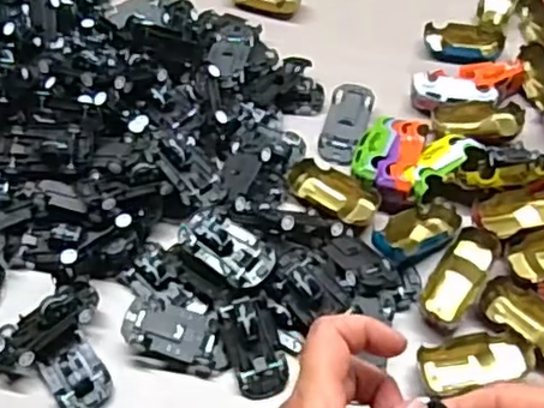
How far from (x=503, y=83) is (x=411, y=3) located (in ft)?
0.428

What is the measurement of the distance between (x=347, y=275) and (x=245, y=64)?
193 millimetres

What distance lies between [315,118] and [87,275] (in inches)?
7.96

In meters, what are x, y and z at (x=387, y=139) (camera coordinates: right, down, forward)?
(0.079, -0.045, 0.496)

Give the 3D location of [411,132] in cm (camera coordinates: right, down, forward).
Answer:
(9.7, -5.0, 49.9)

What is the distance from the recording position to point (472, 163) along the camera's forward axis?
1.626 feet

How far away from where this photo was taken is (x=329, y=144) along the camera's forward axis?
522 millimetres

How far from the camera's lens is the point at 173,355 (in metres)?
0.425

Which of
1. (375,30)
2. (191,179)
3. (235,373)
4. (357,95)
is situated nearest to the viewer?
(235,373)

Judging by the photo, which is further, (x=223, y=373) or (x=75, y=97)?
(x=75, y=97)

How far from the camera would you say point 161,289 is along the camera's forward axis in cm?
45.4

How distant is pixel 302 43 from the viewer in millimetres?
592

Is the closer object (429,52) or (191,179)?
(191,179)

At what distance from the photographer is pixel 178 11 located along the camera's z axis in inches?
22.06

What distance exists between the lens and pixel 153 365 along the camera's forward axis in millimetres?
436

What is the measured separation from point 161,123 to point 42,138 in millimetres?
84

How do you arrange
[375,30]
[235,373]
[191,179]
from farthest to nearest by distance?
[375,30] → [191,179] → [235,373]

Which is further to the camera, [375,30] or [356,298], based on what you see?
[375,30]

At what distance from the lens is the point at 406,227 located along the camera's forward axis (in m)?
0.484

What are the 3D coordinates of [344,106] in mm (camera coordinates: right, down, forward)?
(53, -73, 530)

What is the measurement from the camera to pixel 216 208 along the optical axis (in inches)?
18.32

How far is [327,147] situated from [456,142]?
91 millimetres

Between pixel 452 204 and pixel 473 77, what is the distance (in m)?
0.112
